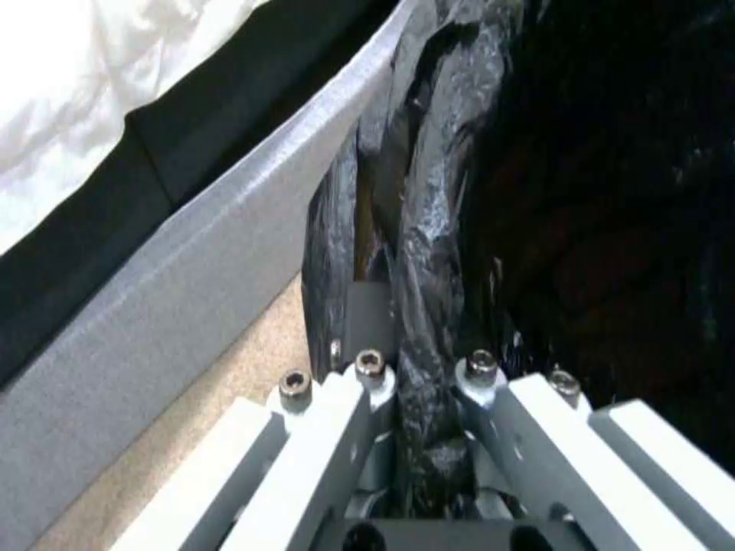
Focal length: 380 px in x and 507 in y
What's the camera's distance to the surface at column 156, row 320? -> Close to 46.3 centimetres.
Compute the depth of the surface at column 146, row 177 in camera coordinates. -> The surface at column 146, row 177 sits about 42.2 centimetres away.
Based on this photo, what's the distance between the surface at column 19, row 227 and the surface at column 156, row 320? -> Looks like 17.6 centimetres.
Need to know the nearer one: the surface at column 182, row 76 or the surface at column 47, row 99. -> Going with the surface at column 47, row 99.
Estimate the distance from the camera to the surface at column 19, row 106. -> Somewhere near 26.8 centimetres.
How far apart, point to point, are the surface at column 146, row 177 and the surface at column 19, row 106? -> Around 15.4 centimetres.
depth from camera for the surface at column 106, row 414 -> Roughly 46.0 centimetres.
